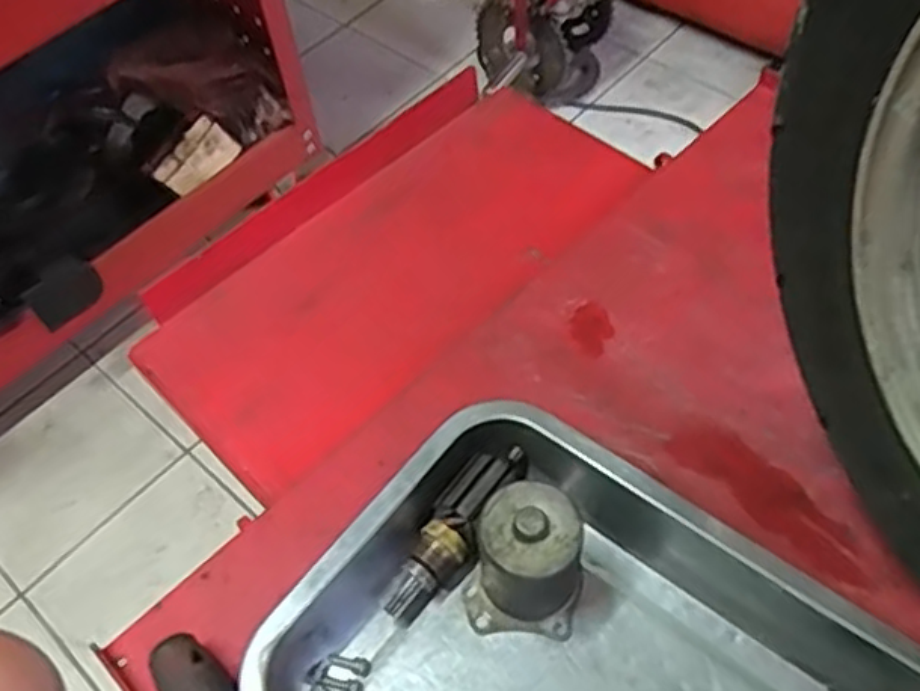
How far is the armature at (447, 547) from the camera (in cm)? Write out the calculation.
Edges: (500, 454), (404, 628)
Physical size ≈ 10.6 cm
Apparent size = √((500 − 404)² + (628 − 454)²) = 199 px
Focal length ≈ 870 px
Distance from the camera = focal length × physical size ÷ apparent size = 870 × 10.6 ÷ 199 = 46.3 cm
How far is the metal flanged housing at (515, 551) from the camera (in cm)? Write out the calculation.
Edges: (522, 480), (522, 631)
Physical size ≈ 7.5 cm
Apparent size = 631 − 480 = 151 px
Distance from the camera = focal length × physical size ÷ apparent size = 870 × 7.5 ÷ 151 = 43.2 cm
